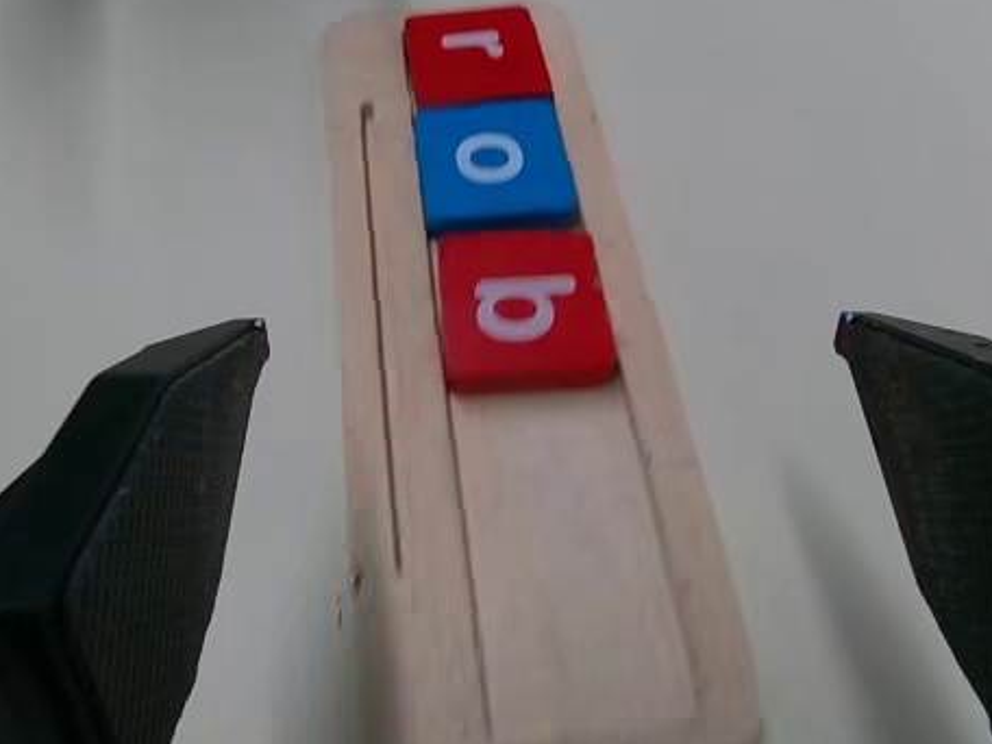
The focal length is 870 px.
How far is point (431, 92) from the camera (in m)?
0.194
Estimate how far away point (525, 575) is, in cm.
14.5
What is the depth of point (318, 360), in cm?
17.0
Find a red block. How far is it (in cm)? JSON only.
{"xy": [527, 325], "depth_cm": 16.3}
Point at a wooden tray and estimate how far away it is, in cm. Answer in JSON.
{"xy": [547, 623], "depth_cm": 14.1}
